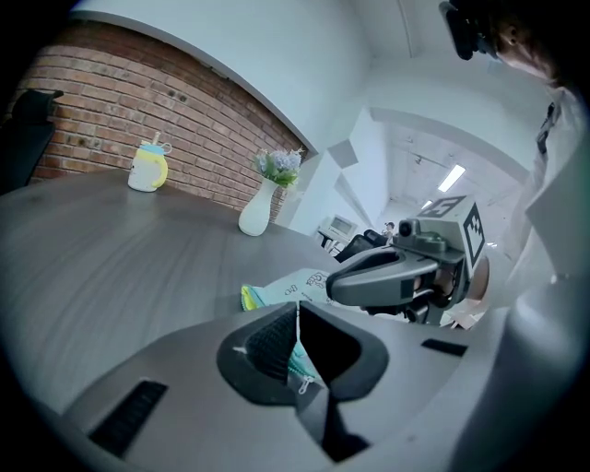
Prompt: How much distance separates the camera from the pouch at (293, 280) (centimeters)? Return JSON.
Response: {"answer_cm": 25.2}

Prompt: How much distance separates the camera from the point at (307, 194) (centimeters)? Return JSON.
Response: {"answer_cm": 129.0}

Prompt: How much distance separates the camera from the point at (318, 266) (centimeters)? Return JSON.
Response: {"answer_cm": 51.5}

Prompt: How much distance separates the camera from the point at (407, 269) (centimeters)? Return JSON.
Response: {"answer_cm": 10.1}

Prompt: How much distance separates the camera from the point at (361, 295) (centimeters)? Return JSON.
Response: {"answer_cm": 10.8}

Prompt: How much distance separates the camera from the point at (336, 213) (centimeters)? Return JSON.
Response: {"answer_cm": 252.2}

